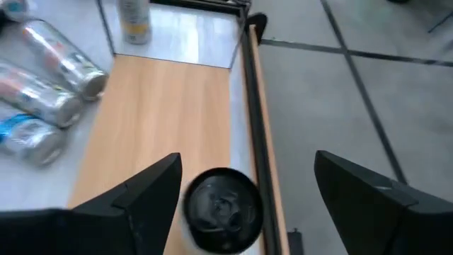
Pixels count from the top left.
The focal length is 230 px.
- Estimate how much forward motion is left before the fingertips draw level with the can located at 37,95. Answer in cm. Number only.
= 21.2
- What side-to-side motion aligns the claw with the light wooden board located at 164,112 (cm)?
= 10.4 to the left
- How big a vertical shift, in the gripper's frame, aims the gripper at the canned beverage located at 61,57 (cm)?
= 3.3 up
- Looking at the image, does the canned beverage located at 61,57 sit to the right of the end effector?
= No
